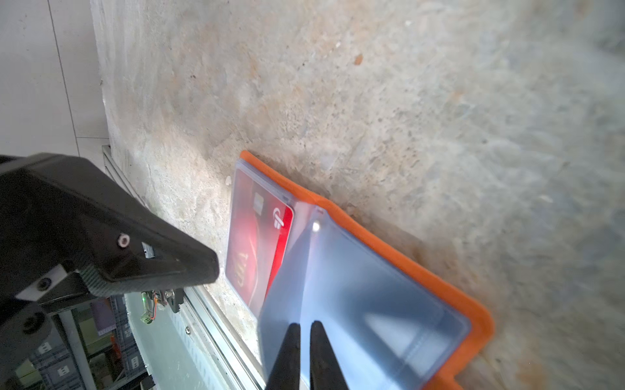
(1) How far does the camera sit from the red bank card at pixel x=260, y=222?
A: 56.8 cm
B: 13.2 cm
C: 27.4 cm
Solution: B
